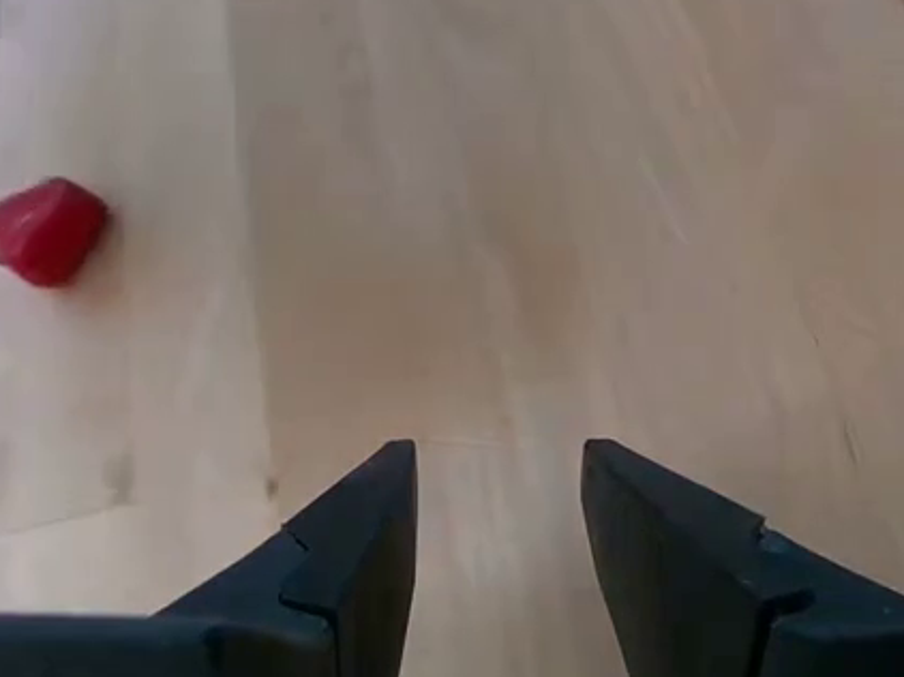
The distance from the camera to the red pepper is 0.217 metres.
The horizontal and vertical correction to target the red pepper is 0.135 metres to the left and 0.022 metres up.
